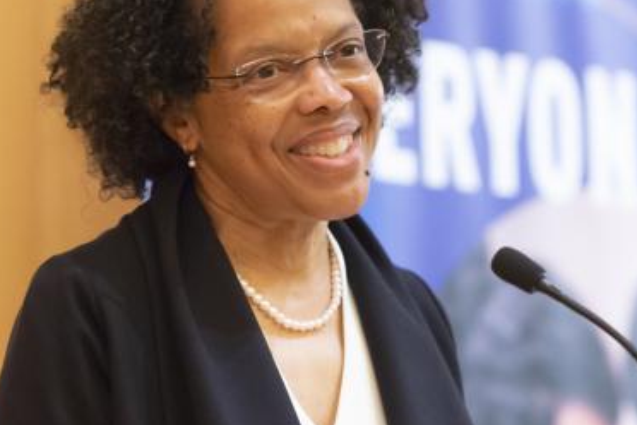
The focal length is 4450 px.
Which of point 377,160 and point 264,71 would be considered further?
point 377,160

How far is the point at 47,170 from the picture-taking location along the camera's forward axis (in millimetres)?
7222

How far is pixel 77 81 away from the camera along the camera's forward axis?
20.7ft

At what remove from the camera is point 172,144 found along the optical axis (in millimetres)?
6213

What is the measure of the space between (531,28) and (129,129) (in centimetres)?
215

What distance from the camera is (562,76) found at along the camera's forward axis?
27.1ft

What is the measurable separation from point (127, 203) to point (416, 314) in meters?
1.23

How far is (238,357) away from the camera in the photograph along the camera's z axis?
17.9ft

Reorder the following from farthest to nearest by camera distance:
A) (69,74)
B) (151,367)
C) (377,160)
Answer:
(377,160)
(69,74)
(151,367)

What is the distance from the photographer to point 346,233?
6199 millimetres

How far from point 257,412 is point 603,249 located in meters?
2.96

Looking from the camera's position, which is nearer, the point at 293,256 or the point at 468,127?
the point at 293,256

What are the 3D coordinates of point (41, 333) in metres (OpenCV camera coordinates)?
(-0.33, 0.15, 5.36)

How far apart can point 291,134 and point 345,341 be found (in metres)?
0.28

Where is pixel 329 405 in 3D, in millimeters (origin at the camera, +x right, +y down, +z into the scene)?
(14, 245, 5663)

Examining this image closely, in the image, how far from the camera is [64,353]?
17.5 feet

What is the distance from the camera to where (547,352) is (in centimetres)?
805

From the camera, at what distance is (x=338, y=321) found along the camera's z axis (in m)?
5.91

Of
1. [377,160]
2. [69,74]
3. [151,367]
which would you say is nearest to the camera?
[151,367]

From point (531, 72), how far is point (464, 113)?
0.86 feet

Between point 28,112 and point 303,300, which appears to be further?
point 28,112

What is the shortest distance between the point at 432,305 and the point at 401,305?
0.27 metres

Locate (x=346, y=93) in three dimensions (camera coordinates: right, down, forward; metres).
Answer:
(0.04, -0.16, 5.88)
